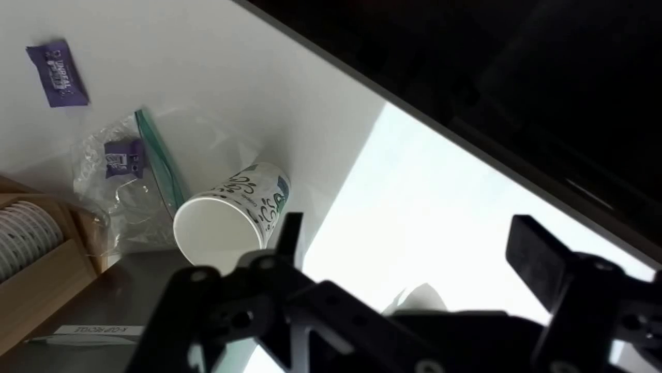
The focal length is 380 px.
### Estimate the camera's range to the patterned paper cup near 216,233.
Roughly 35.9 cm.

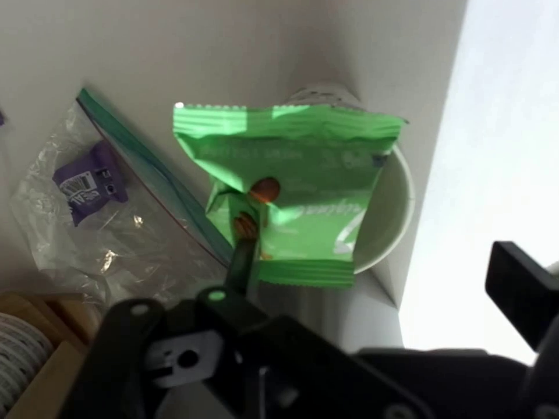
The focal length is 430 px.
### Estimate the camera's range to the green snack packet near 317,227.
Roughly 16.4 cm.

